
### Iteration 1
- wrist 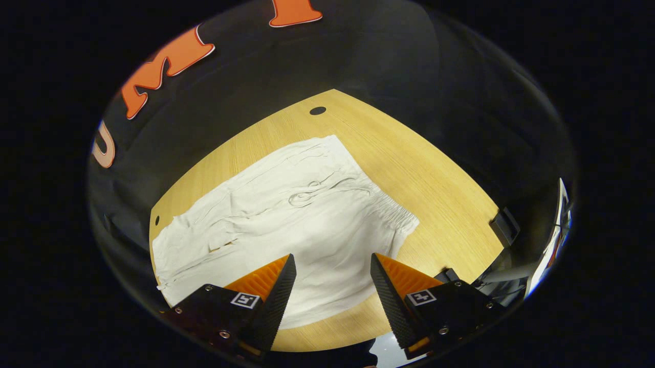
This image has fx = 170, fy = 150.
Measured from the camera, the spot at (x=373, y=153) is 12.9 in away.

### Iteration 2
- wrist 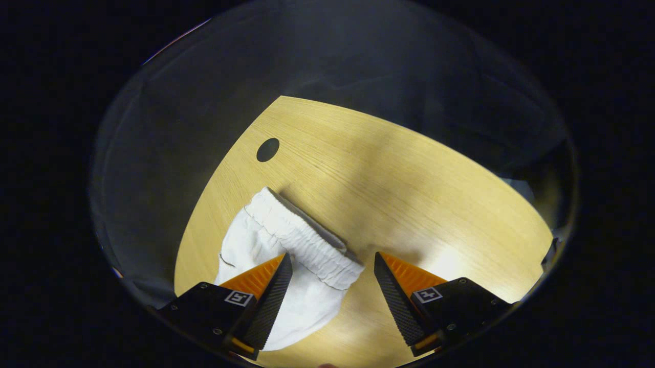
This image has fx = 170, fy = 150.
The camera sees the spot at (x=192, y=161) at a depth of 11.2 in.
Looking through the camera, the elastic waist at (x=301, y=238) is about 6.5 in away.
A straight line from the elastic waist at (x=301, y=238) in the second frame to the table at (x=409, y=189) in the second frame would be 5.6 in long.
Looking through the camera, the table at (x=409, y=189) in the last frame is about 7.2 in away.
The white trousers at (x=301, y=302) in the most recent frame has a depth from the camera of 5.5 in.
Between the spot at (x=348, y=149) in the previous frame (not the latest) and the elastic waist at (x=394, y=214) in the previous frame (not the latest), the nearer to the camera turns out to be the elastic waist at (x=394, y=214) in the previous frame (not the latest).
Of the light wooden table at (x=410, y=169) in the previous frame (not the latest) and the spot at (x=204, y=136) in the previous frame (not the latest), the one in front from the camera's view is the light wooden table at (x=410, y=169) in the previous frame (not the latest).
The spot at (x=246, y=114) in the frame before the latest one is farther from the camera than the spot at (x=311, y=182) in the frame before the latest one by 5.6 in.
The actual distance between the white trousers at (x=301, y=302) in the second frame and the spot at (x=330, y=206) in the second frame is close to 5.6 in.
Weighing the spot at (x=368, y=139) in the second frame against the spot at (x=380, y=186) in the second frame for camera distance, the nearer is the spot at (x=380, y=186) in the second frame.
